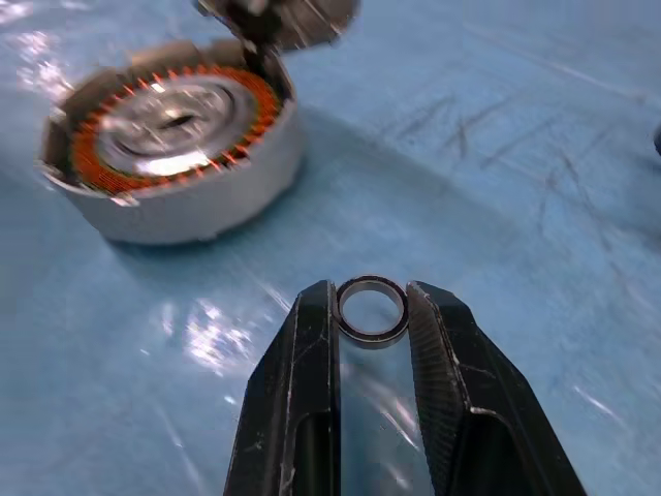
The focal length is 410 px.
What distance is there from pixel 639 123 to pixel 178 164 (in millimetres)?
185

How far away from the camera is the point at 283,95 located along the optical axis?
15.2 centimetres

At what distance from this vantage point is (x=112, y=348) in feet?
0.430

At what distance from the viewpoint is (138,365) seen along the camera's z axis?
0.127 meters

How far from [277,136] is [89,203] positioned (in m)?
0.063

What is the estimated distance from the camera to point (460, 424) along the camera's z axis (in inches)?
2.41

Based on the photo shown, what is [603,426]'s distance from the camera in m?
0.103

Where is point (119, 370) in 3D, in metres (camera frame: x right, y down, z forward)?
(-0.065, 0.038, 0.127)

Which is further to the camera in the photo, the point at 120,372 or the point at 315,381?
the point at 120,372

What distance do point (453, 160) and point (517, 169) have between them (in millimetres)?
25

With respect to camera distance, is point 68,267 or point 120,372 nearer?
point 120,372

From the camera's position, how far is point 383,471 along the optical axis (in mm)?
102

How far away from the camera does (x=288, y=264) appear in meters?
0.142

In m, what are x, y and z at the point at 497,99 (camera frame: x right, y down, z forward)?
(0.078, -0.069, 0.185)

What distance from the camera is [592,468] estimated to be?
0.323 feet

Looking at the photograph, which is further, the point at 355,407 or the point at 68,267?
the point at 68,267

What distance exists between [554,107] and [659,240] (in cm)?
7.5

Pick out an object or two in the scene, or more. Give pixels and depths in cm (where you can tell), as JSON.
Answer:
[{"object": "thin ring", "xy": [372, 308]}, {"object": "motor housing", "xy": [170, 140], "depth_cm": 14.3}]
